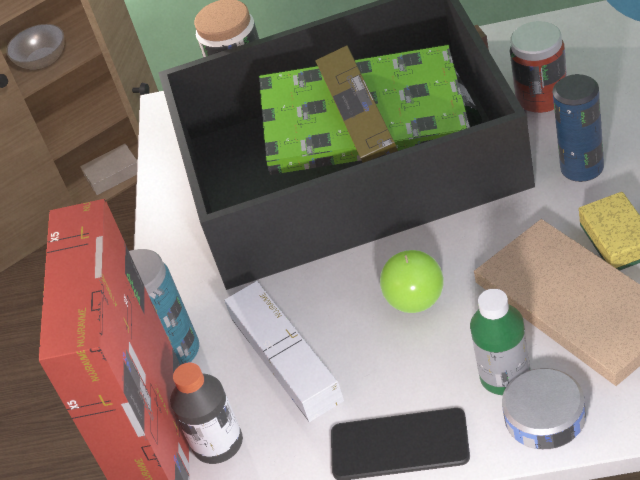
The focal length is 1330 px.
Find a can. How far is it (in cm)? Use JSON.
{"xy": [578, 127], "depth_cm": 155.9}
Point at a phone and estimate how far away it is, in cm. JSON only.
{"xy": [399, 444], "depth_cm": 141.3}
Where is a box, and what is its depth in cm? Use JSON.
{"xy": [356, 105], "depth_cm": 160.8}
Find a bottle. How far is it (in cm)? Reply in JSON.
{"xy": [205, 415], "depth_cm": 139.2}
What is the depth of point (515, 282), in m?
1.51
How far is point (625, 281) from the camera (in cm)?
148.2
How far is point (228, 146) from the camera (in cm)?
180.2
